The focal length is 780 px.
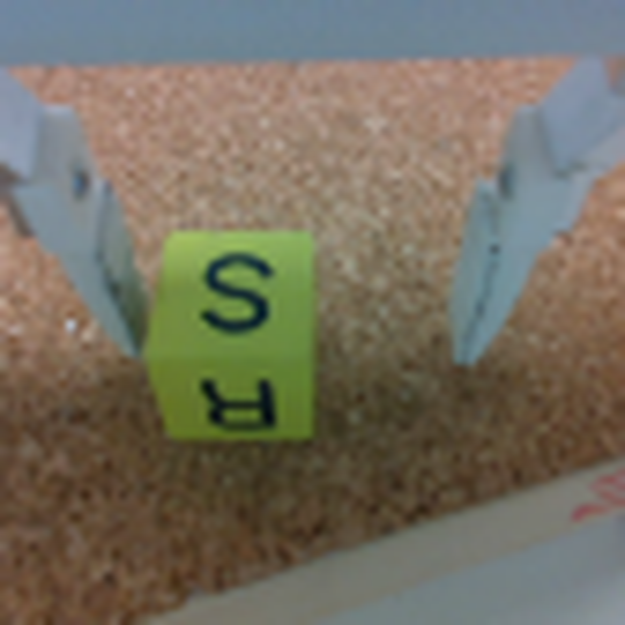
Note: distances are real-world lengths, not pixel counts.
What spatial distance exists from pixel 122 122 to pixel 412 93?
0.098m

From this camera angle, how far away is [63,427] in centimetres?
18.6

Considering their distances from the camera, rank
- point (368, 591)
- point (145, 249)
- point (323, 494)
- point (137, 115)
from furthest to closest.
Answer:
point (137, 115)
point (145, 249)
point (368, 591)
point (323, 494)

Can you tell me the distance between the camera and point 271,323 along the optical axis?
0.155 m

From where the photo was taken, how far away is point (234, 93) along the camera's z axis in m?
0.268

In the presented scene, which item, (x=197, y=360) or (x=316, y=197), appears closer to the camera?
(x=197, y=360)

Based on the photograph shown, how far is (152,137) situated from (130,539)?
0.136 meters

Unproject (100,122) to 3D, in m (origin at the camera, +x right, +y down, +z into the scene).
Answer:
(-0.072, -0.063, 0.258)

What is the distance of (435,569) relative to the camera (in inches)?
7.93

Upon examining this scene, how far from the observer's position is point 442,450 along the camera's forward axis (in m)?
0.182

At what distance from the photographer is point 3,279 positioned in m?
0.215

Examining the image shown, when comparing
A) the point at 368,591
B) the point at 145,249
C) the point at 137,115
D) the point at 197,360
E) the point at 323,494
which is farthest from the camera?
the point at 137,115

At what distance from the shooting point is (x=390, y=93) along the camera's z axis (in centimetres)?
26.9

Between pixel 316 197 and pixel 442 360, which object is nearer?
pixel 442 360

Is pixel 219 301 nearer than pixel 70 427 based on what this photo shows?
Yes

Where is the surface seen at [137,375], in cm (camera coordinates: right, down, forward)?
(-4.5, 1.5, 19.4)

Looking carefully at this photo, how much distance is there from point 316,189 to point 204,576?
0.121 m

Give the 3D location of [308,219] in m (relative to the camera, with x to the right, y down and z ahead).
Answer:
(-0.003, -0.028, 0.231)

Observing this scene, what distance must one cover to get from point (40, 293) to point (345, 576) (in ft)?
0.357

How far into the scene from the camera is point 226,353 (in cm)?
15.1

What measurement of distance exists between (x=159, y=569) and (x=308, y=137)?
146 millimetres

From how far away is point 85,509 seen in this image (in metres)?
0.173

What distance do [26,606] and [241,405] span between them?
0.059 m
